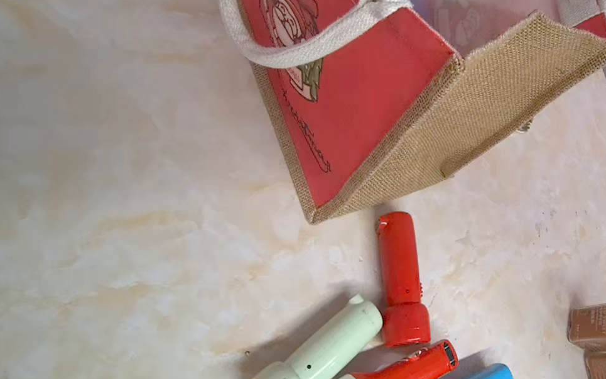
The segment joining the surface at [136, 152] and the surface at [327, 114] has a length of 159 mm.
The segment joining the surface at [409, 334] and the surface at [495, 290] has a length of 154 mm.
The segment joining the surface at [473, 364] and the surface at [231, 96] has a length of 352 mm.
